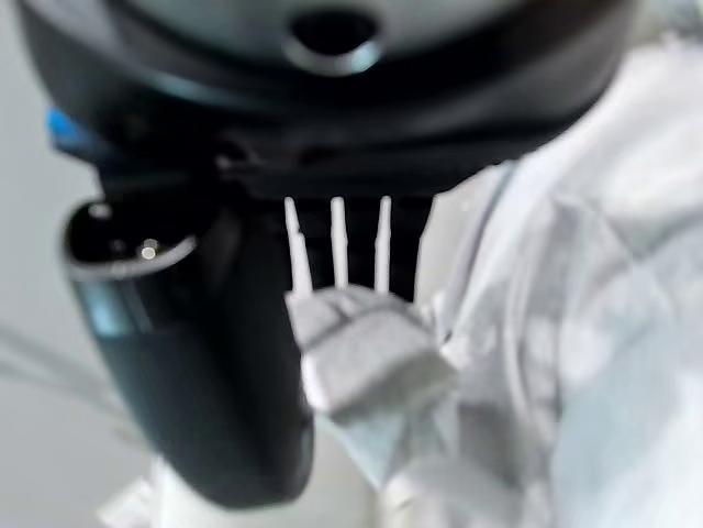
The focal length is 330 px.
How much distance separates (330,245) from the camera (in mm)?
165

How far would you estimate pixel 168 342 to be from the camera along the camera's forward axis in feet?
0.20

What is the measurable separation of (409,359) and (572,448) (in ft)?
0.24

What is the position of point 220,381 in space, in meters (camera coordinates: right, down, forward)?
(-0.027, 0.022, 0.068)

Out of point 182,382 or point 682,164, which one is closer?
point 182,382

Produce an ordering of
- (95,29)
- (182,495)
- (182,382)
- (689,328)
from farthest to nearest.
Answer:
(182,495)
(689,328)
(182,382)
(95,29)

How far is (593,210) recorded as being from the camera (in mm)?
164

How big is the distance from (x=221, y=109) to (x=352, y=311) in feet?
0.33

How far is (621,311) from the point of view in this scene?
0.13m

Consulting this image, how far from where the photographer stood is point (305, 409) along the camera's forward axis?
9.2 centimetres

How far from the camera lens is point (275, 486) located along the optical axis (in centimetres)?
8.8

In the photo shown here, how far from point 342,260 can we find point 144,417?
0.12 m

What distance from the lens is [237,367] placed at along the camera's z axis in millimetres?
69

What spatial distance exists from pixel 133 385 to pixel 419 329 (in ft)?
0.34

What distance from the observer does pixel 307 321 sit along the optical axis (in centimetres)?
13.2

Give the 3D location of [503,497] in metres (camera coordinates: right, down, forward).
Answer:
(0.066, 0.096, 0.143)

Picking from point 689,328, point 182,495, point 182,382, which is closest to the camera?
point 182,382

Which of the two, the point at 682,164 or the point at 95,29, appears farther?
the point at 682,164

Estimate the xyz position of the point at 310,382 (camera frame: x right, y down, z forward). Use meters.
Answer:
(-0.015, 0.040, 0.124)

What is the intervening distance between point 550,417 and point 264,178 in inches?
5.91

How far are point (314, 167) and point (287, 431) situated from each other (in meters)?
0.07

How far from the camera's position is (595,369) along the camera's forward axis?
0.440 ft

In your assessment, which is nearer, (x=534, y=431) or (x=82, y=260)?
(x=82, y=260)
